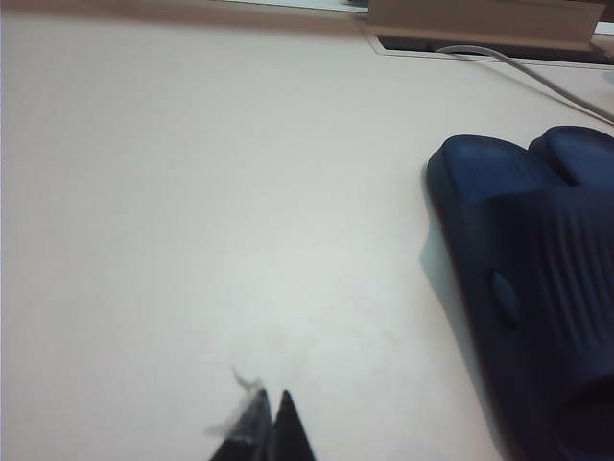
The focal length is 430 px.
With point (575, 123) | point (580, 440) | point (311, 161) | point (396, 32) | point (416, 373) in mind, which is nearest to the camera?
point (580, 440)

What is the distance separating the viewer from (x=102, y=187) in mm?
287

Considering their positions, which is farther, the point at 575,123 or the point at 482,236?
the point at 575,123

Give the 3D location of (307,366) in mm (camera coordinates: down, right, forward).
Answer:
(65, -4, 210)

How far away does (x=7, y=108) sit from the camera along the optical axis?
34.2cm

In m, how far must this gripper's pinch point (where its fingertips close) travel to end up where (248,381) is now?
0.112

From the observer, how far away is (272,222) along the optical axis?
0.928 ft

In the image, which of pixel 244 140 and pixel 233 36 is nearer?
pixel 244 140

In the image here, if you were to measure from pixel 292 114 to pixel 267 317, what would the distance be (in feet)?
0.729

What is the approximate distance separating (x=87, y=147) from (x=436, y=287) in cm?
26.0

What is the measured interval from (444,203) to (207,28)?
0.383 m

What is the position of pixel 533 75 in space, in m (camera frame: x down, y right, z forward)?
(-0.188, 0.262, 0.526)

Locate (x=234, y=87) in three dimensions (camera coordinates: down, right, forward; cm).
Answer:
(-13.7, -7.7, 41.6)

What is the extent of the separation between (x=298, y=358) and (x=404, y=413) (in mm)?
54

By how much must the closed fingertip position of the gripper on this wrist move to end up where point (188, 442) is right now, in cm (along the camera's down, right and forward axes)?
(4.8, -4.2, 8.4)

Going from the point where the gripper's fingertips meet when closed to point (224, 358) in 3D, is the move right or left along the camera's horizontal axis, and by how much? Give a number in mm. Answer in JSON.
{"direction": "left", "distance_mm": 34}

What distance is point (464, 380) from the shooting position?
215 mm

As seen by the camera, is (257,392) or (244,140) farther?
(244,140)

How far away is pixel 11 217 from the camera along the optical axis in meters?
0.257

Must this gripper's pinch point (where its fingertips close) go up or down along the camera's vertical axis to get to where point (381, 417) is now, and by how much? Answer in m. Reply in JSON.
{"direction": "down", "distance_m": 0.045}

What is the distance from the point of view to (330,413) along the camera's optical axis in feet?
0.638

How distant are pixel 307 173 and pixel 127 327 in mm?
170

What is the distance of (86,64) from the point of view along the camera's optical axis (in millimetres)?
412

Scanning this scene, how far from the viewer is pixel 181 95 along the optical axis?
1.286ft

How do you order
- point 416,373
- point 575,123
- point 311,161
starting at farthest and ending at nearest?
point 575,123 → point 311,161 → point 416,373

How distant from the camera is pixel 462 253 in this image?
0.251 meters

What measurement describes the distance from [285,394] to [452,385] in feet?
0.269
